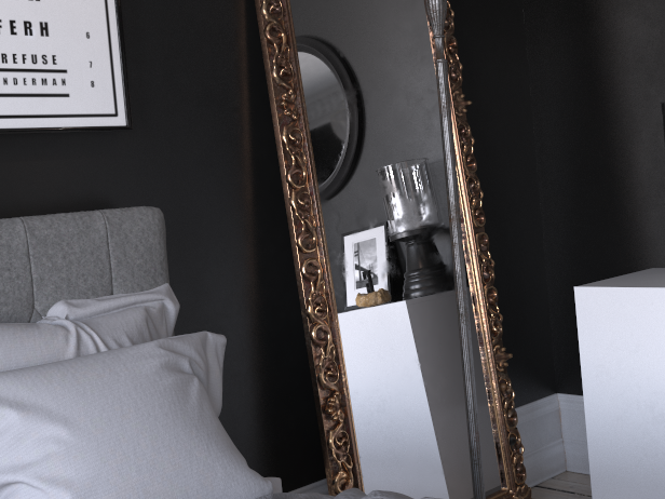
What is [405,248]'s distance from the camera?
3408mm

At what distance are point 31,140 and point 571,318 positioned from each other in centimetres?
253

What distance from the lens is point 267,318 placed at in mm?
3110

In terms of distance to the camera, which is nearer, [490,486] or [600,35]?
[490,486]

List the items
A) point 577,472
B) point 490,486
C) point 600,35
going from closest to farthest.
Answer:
point 490,486, point 600,35, point 577,472

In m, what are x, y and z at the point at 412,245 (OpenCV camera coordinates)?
(0.29, -0.01, 3.44)

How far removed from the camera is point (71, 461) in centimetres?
177

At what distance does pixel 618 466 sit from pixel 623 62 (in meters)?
1.59

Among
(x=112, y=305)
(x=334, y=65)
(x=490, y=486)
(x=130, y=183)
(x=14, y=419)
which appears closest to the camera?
(x=14, y=419)

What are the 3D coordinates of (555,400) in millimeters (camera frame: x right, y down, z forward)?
(965, 652, 4249)

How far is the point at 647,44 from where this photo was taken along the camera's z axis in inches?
150

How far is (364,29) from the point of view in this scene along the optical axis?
3.39 metres

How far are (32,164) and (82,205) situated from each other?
0.61 feet

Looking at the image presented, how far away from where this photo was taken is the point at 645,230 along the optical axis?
3.90 meters

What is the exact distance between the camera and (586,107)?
13.2 feet

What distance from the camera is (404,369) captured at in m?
3.34

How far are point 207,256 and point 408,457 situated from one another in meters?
1.00

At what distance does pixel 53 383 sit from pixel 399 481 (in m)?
1.66

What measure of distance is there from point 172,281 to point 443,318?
3.64 feet

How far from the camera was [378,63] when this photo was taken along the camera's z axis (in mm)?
3418

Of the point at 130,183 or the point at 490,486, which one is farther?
the point at 490,486

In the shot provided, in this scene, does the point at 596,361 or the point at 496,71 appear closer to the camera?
the point at 596,361

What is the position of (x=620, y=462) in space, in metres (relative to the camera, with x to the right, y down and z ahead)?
(0.98, 0.72, 3.35)
